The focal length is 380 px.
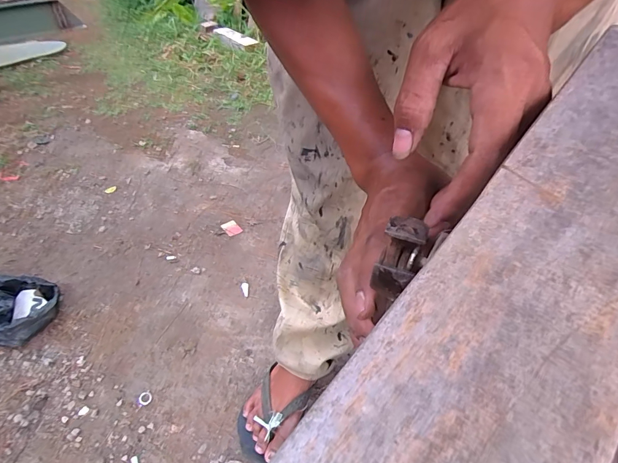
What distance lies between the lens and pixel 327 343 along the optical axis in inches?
26.58

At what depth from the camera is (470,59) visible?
21.6cm

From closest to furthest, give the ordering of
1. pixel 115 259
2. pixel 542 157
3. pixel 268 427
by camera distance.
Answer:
pixel 542 157 < pixel 268 427 < pixel 115 259

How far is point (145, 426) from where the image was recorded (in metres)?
0.67

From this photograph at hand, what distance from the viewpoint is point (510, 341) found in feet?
0.39

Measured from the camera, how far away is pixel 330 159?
19.37 inches

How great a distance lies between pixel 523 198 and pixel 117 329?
33.84 inches

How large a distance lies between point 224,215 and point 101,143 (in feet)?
2.36

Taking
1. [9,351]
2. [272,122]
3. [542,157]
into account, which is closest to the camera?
[542,157]

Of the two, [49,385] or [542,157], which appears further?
[49,385]

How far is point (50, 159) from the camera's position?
133.4 cm

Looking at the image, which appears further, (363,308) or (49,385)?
(49,385)

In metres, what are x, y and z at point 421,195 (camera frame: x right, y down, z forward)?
(0.077, -0.025, 0.273)

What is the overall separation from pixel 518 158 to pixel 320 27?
0.24 m

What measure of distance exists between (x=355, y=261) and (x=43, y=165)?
148.1 centimetres

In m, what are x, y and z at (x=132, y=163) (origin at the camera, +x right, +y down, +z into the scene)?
(-0.659, -0.254, 1.339)

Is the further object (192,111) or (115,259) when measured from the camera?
(192,111)

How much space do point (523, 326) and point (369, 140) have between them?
9.60 inches

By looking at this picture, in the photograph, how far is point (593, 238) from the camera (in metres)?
0.14

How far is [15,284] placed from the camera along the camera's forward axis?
0.80 m

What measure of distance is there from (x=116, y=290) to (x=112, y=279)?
0.04 meters

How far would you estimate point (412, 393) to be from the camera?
107mm

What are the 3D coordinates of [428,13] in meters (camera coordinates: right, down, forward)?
(0.124, -0.232, 0.414)
